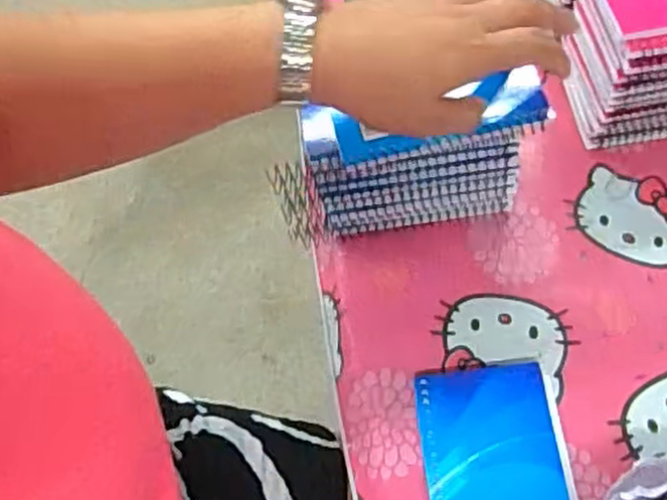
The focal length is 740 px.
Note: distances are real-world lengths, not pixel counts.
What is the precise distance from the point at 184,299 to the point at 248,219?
0.586 feet

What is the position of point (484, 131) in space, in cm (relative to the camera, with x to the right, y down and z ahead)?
(9.1, -7.1, 43.6)

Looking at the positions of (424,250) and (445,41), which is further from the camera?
(424,250)

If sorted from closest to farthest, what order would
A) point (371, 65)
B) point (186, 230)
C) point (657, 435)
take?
point (371, 65), point (657, 435), point (186, 230)

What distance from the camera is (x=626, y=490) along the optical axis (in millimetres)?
412

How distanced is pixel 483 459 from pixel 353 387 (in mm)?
96

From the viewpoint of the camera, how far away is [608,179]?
531 millimetres

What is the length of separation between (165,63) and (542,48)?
7.77 inches

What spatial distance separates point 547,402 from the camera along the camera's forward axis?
1.510ft

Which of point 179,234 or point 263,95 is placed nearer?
point 263,95

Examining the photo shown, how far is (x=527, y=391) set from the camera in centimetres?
46.4

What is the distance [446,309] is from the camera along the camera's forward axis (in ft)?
1.640

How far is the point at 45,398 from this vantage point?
0.242 metres

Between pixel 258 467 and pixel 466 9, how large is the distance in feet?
1.079

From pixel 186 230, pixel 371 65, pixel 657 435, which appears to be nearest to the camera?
pixel 371 65

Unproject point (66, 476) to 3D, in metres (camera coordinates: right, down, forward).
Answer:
(-0.083, 0.070, 0.243)

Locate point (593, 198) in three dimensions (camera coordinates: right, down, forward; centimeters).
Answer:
(18.8, -3.7, 52.6)

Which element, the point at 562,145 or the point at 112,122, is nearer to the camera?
the point at 112,122

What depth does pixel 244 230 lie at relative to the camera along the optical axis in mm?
1349

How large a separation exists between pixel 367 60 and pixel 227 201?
40.18 inches

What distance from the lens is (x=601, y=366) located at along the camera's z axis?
47.5 cm

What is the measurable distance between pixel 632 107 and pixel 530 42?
15.8cm

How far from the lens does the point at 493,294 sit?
50.2cm
